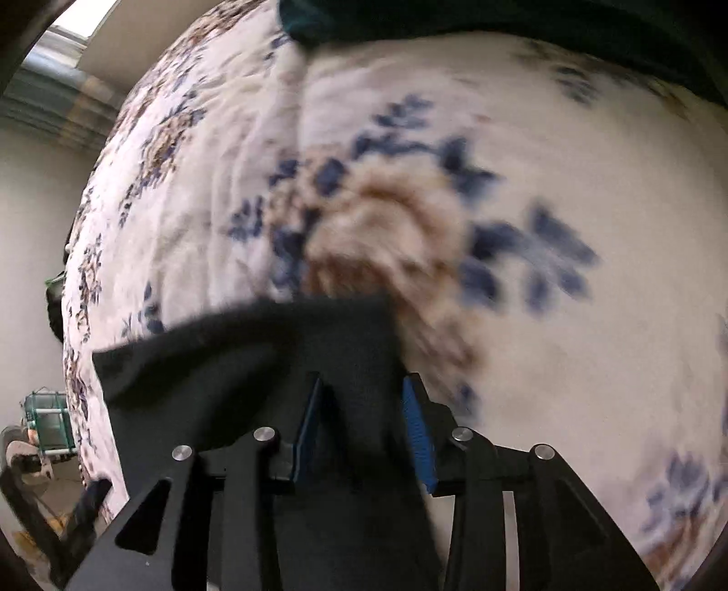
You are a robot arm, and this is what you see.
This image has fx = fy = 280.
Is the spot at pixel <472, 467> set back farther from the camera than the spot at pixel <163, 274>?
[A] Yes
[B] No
[B] No
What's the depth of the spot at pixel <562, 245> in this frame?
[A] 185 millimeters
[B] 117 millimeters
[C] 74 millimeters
[B] 117 millimeters
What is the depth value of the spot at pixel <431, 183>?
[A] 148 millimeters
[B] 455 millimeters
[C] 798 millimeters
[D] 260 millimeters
[A] 148 millimeters
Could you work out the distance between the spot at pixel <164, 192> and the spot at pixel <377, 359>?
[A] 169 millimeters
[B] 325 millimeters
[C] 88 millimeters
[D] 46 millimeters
[B] 325 millimeters
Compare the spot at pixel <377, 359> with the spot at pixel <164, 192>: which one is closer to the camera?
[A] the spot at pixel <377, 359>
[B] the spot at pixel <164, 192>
[A] the spot at pixel <377, 359>
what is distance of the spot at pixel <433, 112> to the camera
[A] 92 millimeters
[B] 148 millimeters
[B] 148 millimeters
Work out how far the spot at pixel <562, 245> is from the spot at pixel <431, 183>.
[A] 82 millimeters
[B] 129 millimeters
[A] 82 millimeters
